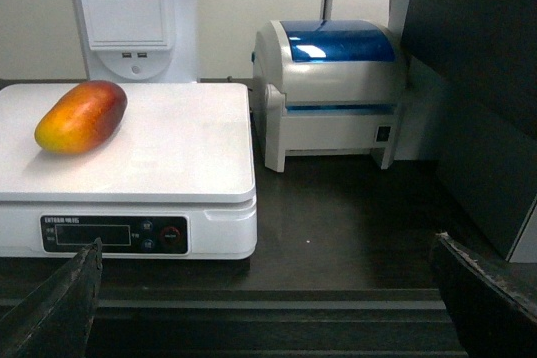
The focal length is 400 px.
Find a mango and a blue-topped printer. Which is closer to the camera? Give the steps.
Mango: pixel (84, 117), depth ≈ 38.5 cm
Blue-topped printer: pixel (329, 77), depth ≈ 47.6 cm
Compare the depths: 38.5 < 47.6
Closer: mango
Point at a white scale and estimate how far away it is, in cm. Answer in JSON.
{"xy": [138, 199], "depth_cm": 34.9}
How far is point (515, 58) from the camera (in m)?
0.289
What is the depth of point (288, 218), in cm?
46.0
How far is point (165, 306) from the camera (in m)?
0.374
